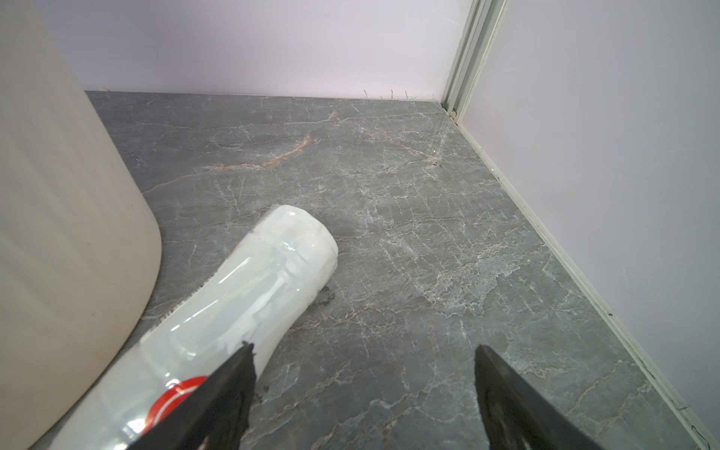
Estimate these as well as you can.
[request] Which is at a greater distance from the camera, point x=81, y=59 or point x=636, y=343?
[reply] Point x=81, y=59 is farther.
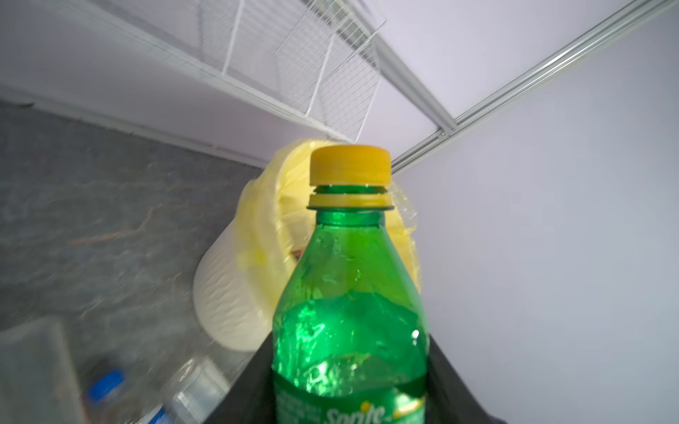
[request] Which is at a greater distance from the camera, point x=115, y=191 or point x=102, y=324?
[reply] Point x=115, y=191 is farther.
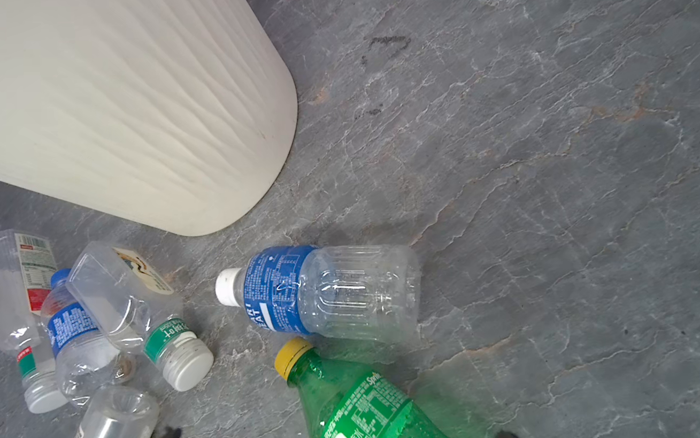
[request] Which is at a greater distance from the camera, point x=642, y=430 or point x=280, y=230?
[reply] Point x=280, y=230 is farther.
